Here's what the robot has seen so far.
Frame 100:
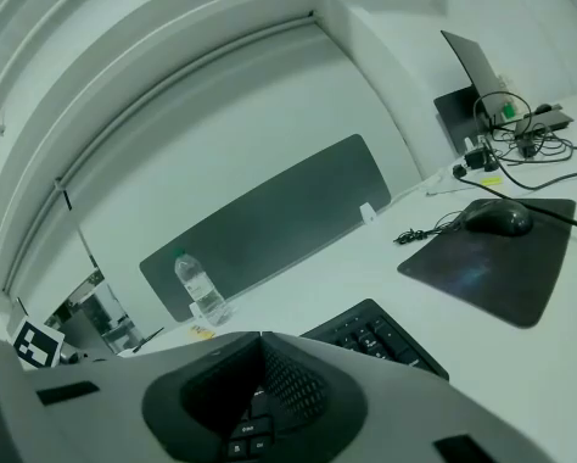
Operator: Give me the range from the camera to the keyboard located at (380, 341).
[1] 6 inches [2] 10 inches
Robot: 1
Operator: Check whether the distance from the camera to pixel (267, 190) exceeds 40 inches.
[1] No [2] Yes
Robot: 1
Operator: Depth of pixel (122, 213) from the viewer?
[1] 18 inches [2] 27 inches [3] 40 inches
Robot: 2
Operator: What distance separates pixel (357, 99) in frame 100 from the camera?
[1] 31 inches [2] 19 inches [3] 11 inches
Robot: 1
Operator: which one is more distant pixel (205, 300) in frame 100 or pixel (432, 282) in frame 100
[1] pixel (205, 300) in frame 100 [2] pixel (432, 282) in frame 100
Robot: 1
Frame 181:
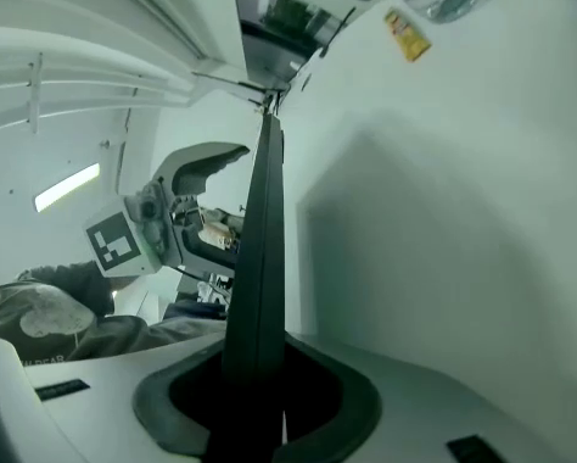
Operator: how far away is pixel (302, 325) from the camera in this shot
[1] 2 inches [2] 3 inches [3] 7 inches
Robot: 3
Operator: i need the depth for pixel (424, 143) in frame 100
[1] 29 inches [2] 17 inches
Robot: 1
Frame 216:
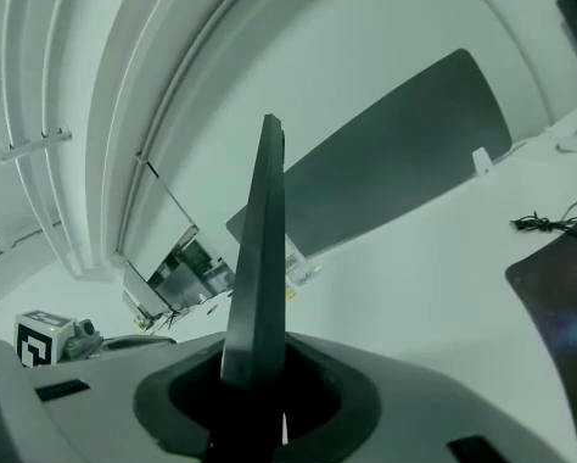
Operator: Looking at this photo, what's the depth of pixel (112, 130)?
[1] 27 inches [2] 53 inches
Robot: 1
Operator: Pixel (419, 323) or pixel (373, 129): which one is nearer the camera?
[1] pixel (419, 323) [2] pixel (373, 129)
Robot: 1
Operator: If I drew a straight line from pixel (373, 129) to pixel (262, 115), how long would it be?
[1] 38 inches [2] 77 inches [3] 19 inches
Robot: 3
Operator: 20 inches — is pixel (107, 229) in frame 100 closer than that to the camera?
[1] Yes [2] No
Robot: 2
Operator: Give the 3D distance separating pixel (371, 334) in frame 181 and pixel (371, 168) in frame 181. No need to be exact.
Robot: 5 inches
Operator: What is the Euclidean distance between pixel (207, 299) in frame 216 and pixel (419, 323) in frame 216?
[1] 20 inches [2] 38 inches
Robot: 2
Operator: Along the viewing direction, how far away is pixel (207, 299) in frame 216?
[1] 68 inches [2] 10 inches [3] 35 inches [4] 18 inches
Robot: 3
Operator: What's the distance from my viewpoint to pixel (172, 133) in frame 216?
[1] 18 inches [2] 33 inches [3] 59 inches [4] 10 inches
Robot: 2
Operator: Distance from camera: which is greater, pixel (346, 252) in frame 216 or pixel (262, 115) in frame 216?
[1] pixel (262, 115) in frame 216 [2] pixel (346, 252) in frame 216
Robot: 1
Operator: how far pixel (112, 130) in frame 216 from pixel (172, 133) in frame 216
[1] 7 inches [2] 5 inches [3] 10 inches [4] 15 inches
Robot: 4
